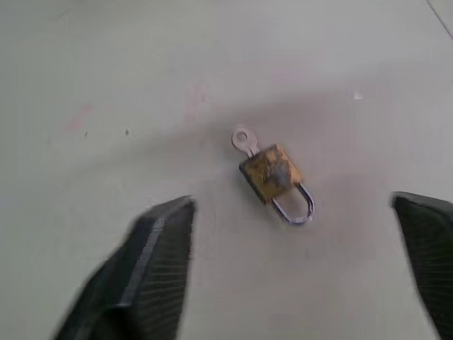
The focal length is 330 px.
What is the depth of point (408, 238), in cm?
9.5
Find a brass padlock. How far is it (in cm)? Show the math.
Position in the image: (269, 171)
Edge pixels: (239, 128), (306, 222)
Span in pixels = √((306 − 239)² + (222 − 128)²) = 115 px
True span ≈ 5.8 cm
Distance = focal length × true span ÷ span in pixels = 330 × 5.8 ÷ 115 = 16.6 cm
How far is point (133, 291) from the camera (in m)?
0.059
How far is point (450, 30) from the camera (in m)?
0.210
